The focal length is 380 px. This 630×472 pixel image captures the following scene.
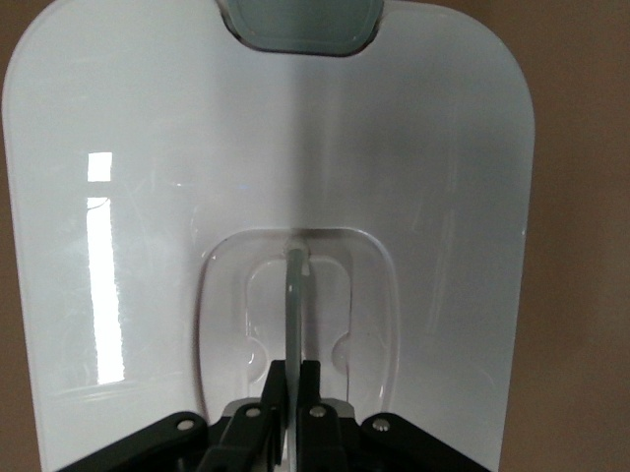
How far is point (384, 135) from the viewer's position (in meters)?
0.207

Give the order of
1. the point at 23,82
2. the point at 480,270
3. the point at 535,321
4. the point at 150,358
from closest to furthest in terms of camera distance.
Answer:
the point at 23,82
the point at 150,358
the point at 480,270
the point at 535,321

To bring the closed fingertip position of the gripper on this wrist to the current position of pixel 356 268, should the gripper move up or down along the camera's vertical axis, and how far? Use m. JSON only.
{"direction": "up", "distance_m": 0.046}

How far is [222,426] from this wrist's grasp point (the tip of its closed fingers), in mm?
50

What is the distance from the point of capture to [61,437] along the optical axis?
0.196m

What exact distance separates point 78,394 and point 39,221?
9.0cm

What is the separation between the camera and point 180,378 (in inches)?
8.12

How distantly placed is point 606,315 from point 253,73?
39.0 cm

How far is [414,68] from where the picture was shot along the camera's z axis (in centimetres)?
20.2

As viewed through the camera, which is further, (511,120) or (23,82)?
(511,120)

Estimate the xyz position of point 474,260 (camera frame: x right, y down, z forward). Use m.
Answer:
(0.093, 0.012, 0.225)

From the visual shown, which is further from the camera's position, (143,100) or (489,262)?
(489,262)

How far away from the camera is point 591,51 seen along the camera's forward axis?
12.50 inches

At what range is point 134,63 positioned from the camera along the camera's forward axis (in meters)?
0.178

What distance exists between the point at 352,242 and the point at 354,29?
0.110 m

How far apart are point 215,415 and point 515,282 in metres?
0.193

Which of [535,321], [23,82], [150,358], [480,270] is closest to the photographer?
[23,82]

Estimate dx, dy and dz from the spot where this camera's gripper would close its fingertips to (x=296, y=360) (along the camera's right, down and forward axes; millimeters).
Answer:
(1, -12, -5)

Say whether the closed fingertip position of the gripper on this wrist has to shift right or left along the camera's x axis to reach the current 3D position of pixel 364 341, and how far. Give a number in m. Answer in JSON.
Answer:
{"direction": "right", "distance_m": 0.038}

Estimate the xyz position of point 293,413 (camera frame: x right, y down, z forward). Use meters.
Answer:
(-0.009, 0.066, 0.145)

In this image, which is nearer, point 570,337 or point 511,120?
point 511,120

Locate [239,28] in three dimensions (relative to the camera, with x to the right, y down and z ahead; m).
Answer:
(-0.038, -0.103, 0.184)

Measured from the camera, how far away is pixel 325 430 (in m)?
0.108

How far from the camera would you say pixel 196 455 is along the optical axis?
106 mm

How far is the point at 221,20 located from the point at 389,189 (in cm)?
12.0

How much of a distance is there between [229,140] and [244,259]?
2.46 inches

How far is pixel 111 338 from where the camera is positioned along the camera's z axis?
197 mm
